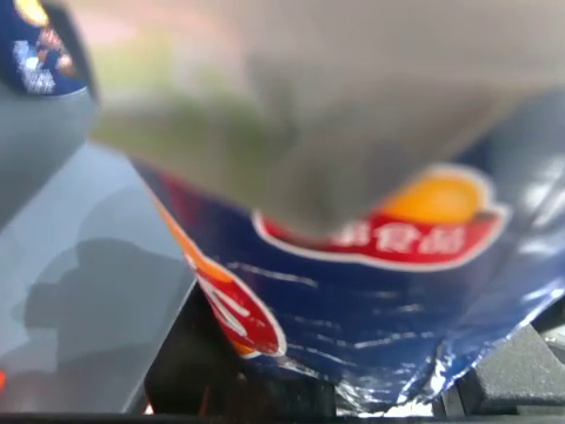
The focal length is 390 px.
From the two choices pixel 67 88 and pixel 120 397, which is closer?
pixel 120 397

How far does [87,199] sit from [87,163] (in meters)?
0.03

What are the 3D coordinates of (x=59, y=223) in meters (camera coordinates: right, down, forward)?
(-0.143, 0.007, 0.254)

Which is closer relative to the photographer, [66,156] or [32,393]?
[32,393]

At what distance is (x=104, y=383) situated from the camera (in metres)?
0.21

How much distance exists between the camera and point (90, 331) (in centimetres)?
22.3

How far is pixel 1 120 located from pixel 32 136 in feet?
0.08

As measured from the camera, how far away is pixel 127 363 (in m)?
0.22

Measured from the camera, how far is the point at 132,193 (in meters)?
0.27

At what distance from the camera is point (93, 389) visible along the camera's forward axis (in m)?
0.21

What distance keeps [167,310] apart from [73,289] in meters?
0.06

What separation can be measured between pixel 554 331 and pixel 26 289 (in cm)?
54.6

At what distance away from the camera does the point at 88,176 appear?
27.5cm

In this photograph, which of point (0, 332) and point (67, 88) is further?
point (67, 88)

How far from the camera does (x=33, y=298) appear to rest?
227 millimetres

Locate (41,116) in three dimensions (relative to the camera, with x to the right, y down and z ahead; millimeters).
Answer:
(-177, -71, 293)

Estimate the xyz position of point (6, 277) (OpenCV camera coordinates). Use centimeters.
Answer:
(-16.1, 3.8, 23.1)

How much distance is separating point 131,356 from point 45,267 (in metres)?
0.08

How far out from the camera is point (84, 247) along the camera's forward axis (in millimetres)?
248

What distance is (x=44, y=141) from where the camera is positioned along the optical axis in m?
0.28

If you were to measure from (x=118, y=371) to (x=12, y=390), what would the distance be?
0.164ft
